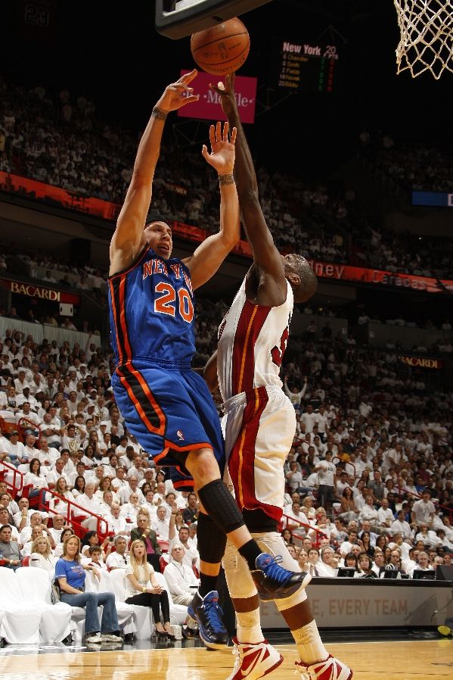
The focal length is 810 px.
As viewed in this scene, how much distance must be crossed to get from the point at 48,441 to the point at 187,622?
16.0ft

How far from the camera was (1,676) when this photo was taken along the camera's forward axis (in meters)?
5.45

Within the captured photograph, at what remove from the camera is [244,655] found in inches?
165

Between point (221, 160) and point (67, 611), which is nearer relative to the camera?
point (221, 160)

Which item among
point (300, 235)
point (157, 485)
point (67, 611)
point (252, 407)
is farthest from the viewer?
point (300, 235)

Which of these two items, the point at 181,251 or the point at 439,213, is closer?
the point at 181,251

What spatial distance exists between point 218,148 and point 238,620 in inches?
103

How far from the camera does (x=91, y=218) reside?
928 inches

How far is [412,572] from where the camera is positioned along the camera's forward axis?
551 inches

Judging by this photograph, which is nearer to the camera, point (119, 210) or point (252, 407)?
point (252, 407)

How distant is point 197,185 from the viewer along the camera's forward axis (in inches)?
1124

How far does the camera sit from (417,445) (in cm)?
2244

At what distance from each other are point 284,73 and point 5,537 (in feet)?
66.4

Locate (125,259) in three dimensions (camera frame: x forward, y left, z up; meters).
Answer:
(4.30, 0.54, 0.43)

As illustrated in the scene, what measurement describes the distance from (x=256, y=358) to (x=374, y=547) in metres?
11.2

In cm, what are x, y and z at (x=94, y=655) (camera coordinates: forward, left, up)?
(766, 125, -297)

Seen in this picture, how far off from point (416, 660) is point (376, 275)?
77.6 ft

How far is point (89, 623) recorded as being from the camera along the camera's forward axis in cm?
926

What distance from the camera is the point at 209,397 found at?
4.36 meters

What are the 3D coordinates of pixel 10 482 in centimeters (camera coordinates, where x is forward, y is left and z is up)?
(1238, 329, -217)

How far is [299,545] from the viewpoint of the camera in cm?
1378

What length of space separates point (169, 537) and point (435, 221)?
24.0 m

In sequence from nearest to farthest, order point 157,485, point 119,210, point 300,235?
point 157,485 → point 119,210 → point 300,235
